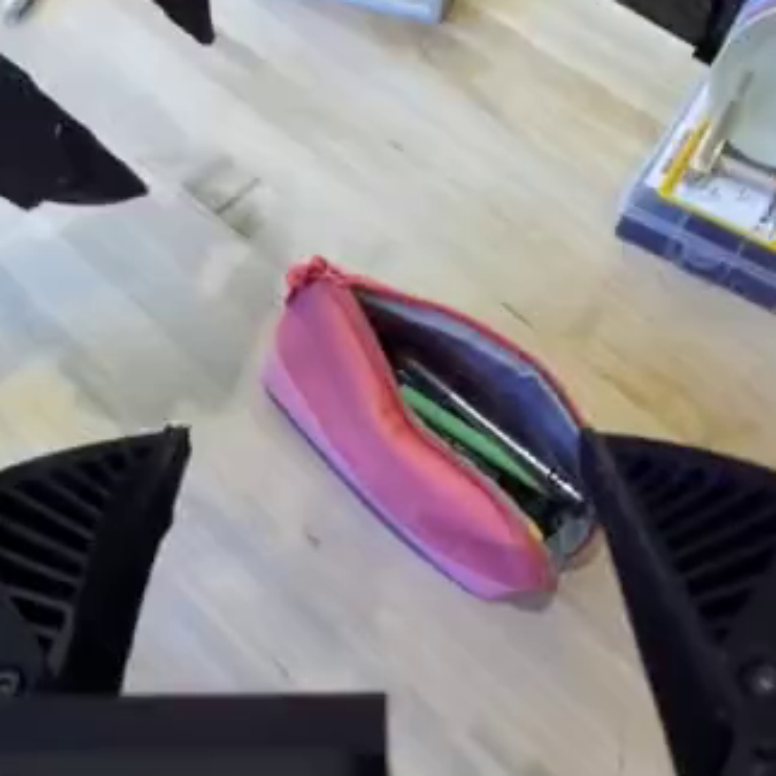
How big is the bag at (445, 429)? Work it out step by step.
Physical span ≈ 22.2 cm
Edge pixels: (289, 295), (582, 547)
Span in the image = sqrt((582 - 289)^2 + (547 - 295)^2) = 386 px
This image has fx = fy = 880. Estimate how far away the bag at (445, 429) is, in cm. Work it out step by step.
Distance from the camera = focal length * physical span / span in the image = 880 * 22.2 / 386 = 50.6 cm
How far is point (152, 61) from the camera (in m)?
0.725
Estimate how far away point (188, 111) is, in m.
0.697
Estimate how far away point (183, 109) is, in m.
0.698
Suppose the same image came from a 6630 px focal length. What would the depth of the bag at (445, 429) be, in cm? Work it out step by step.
Distance from the camera = focal length * physical span / span in the image = 6630 * 22.2 / 386 = 381.3 cm
